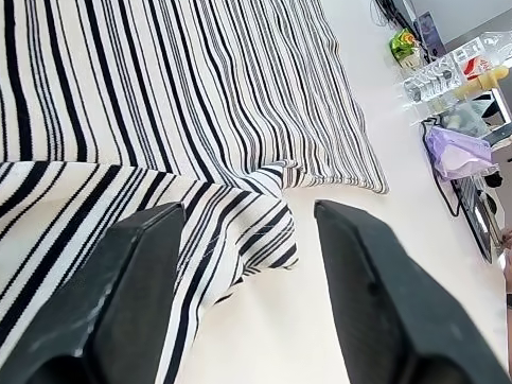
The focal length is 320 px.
Looking at the purple bag at pixel x=461, y=155, how wide is it in inches? -> about 4.5 inches
If I drew a straight line from the purple bag at pixel x=461, y=155 to the cloth at pixel x=115, y=67, how long would it be in inches? -> about 26.1 inches
Is it the purple bag at pixel x=461, y=155 or the cloth at pixel x=115, y=67 that's farther from the camera? -> the purple bag
